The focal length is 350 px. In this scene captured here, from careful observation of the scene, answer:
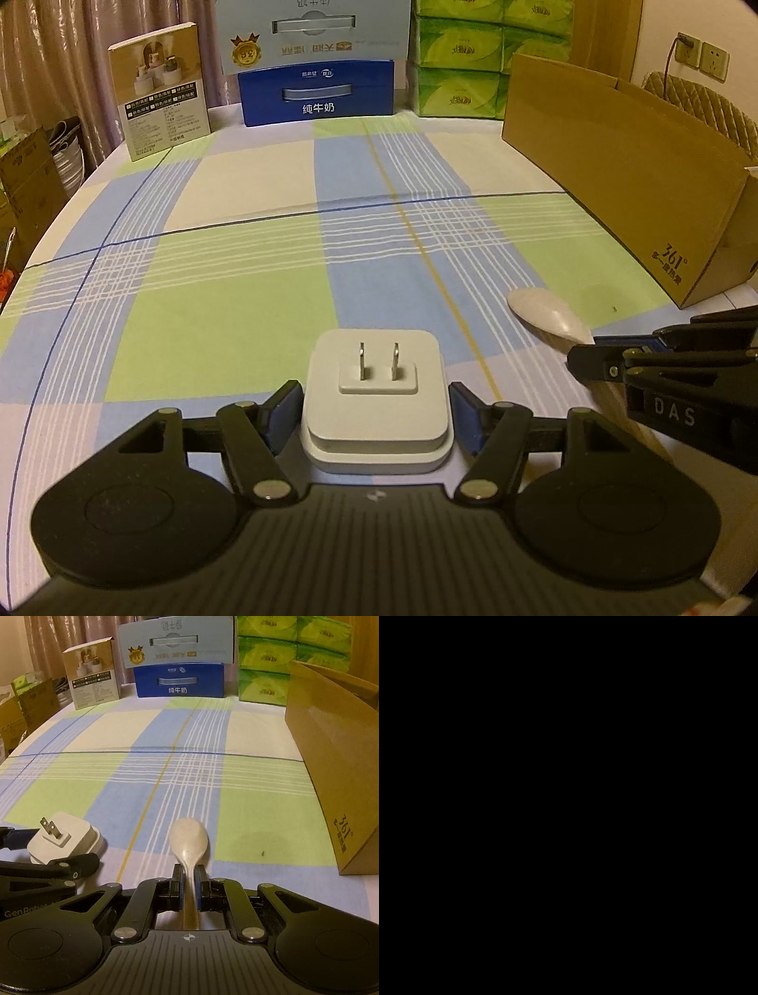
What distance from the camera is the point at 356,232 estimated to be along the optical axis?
0.266 meters

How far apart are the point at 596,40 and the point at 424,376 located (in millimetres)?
981

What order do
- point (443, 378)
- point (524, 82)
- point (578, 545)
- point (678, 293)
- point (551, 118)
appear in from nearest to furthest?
1. point (578, 545)
2. point (443, 378)
3. point (678, 293)
4. point (551, 118)
5. point (524, 82)

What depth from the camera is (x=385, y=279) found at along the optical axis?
0.230 m

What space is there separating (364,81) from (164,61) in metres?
0.290

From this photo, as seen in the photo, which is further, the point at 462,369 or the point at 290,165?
the point at 290,165

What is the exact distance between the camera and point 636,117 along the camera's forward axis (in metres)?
0.204

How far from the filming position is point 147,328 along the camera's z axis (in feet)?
0.639

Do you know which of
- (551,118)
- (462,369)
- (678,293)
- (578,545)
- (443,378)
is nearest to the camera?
(578,545)

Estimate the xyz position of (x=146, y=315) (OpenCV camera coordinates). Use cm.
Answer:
(-15.6, 0.9, 20.2)

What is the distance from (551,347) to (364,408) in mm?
124

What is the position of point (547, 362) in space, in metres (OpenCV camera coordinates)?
(0.096, 0.034, 0.180)

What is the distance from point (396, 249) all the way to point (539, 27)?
469 millimetres

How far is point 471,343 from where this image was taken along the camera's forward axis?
0.191 m

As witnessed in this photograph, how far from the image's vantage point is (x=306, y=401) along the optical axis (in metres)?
0.130

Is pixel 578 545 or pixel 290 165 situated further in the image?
pixel 290 165

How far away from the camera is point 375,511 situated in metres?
0.055

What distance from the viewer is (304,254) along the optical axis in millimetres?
248

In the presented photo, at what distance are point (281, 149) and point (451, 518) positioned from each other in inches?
16.70

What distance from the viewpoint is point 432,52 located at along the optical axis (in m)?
0.406

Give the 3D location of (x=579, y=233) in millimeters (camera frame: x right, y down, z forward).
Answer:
(183, -62, 277)

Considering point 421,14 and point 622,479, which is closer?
point 622,479

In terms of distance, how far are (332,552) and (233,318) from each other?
0.590ft
